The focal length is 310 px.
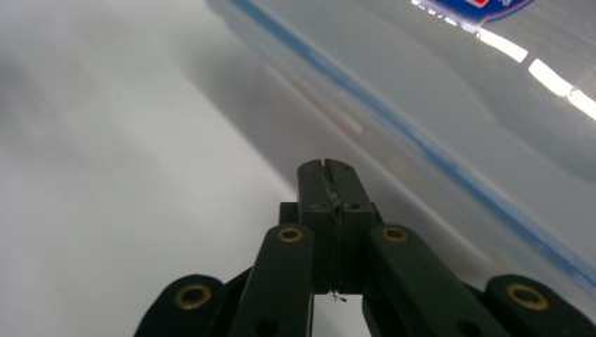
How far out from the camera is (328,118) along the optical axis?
16.6cm

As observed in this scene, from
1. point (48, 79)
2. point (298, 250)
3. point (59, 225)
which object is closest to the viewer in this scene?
point (298, 250)

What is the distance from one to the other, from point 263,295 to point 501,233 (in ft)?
0.42

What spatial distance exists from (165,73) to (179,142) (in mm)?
51

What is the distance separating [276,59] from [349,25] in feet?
0.18

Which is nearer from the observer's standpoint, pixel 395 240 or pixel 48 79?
pixel 395 240

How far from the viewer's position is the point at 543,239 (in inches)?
5.34

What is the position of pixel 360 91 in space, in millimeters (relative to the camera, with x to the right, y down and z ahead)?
(36, -43, 173)

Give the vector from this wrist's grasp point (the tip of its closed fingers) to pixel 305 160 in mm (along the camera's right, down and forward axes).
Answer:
(-5, -10, 43)

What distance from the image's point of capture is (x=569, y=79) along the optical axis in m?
0.17

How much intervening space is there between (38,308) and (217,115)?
0.12 meters

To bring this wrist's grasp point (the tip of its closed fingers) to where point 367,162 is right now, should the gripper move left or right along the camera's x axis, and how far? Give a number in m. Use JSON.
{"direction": "right", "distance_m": 0.026}

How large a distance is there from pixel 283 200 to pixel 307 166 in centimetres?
3.8

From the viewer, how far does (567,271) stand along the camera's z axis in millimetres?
128

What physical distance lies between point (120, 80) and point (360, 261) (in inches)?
6.92

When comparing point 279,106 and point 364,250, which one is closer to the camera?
point 364,250

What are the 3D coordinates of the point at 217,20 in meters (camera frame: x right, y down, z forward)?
(-0.053, -0.098, 0.202)

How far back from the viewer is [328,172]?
0.11 m

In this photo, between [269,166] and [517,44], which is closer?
[269,166]

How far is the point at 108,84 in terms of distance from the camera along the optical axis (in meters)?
0.18

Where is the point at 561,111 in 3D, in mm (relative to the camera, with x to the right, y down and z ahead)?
(140, -30, 161)

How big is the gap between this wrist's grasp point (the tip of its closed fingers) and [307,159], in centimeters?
4.5

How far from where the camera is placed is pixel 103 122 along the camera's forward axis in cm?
16.7

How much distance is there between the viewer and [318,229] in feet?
0.26

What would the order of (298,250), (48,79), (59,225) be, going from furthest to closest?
(48,79) → (59,225) → (298,250)

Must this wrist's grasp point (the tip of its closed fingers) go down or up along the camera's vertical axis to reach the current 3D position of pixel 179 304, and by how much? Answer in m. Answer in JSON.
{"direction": "down", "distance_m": 0.018}

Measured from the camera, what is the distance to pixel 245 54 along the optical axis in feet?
0.62
